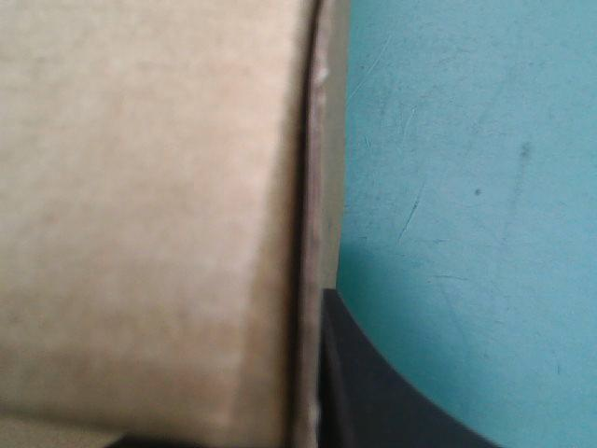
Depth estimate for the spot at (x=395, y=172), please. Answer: About 0.294 meters.
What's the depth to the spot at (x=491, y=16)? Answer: About 0.305 meters.
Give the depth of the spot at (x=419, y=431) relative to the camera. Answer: About 0.063 meters.
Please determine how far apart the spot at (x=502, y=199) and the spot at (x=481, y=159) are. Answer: About 0.027 meters.
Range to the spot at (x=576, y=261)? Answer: About 0.255 meters.
